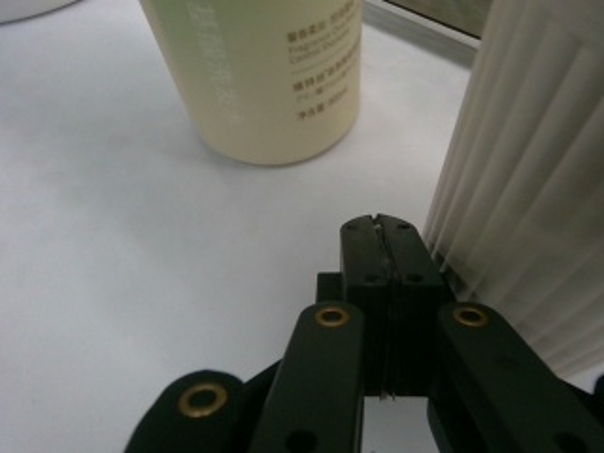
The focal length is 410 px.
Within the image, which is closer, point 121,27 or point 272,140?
point 272,140

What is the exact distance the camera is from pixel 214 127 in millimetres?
165

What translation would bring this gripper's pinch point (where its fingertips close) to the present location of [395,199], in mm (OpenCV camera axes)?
(19, -17, 52)

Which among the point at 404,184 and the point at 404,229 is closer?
the point at 404,229

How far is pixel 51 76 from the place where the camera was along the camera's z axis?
0.225 m

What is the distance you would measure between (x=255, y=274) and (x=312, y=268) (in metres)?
0.021

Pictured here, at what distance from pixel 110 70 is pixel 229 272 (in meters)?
0.141

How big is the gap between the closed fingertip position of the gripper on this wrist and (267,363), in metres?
0.055

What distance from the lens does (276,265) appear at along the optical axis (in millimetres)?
154

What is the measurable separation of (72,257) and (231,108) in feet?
0.274

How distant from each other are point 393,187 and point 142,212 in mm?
103

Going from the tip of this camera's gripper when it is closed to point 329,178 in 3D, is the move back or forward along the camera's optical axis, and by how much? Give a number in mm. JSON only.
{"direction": "forward", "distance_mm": 61}

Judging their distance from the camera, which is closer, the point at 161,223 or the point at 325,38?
the point at 325,38

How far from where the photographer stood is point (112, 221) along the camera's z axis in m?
0.172

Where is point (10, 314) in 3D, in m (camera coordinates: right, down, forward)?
(-0.103, 0.031, 0.155)

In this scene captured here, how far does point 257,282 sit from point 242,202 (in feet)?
0.119

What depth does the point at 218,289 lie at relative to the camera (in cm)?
15.1

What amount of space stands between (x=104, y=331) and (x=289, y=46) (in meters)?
0.114

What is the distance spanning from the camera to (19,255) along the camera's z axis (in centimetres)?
16.7

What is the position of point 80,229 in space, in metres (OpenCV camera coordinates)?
(-0.088, 0.001, 0.171)

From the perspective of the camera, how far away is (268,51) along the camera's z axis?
0.129 metres

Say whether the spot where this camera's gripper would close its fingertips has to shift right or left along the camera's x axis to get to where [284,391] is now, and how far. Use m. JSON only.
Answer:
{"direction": "left", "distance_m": 0.021}

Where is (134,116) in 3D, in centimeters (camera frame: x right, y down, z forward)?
(-7.9, -5.3, 20.3)

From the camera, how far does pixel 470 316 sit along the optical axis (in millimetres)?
69

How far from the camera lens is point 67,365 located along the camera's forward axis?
143 mm

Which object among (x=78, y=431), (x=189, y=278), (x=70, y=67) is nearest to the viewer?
(x=78, y=431)

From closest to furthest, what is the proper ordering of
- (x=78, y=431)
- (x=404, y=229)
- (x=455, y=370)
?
1. (x=455, y=370)
2. (x=404, y=229)
3. (x=78, y=431)
